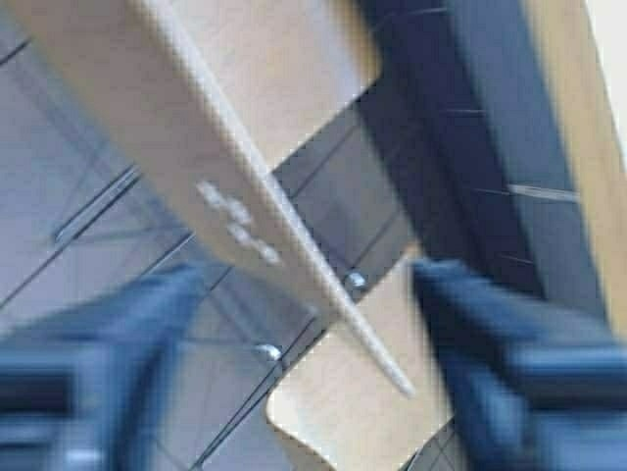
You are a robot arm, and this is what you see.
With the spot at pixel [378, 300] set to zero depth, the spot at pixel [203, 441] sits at 32.2 cm.
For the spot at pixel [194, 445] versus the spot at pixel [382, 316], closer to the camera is the spot at pixel [382, 316].
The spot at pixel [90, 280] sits 111.3 cm from the camera.
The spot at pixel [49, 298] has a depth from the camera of 107.9 cm.
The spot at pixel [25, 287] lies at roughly 105.2 cm from the camera.
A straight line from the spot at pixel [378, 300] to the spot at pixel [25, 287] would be 56.9 cm long.
